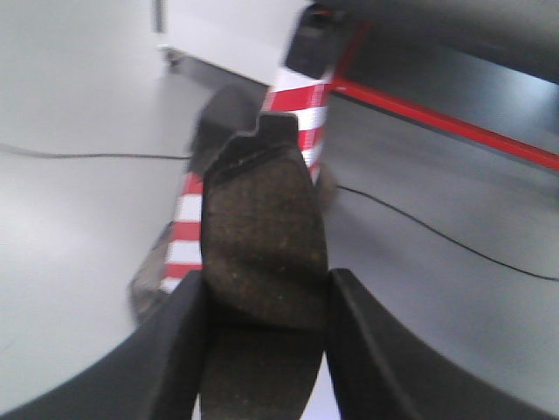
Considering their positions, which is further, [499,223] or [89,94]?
[89,94]

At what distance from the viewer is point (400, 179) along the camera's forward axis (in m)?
1.57

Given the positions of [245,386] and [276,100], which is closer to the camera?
[245,386]

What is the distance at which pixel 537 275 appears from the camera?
1.38 m

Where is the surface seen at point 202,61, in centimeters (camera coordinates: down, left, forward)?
(-54.6, 27.8, 182.4)

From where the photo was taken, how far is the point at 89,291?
1140mm

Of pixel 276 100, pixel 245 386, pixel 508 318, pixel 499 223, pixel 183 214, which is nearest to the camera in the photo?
pixel 245 386

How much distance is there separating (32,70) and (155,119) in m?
0.54

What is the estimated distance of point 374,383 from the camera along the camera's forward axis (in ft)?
0.28

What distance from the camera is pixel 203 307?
12.5 cm

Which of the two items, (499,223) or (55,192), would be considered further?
(499,223)

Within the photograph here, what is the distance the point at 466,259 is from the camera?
54.44 inches

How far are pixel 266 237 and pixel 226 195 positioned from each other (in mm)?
19

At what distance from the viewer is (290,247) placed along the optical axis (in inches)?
5.25

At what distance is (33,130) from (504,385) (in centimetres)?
160.8

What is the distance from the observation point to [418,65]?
2.00 m

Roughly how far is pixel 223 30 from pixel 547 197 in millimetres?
1346

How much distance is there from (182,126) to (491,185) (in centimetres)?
116.2

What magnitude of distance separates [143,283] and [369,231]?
0.72 m

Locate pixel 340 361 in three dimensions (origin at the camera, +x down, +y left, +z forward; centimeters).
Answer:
(4.6, -2.0, 11.7)

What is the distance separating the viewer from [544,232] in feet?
4.91

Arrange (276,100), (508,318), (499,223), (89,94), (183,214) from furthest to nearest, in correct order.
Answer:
(89,94), (499,223), (508,318), (276,100), (183,214)

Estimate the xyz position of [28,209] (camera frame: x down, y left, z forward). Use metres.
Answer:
(0.054, 0.702, 1.272)
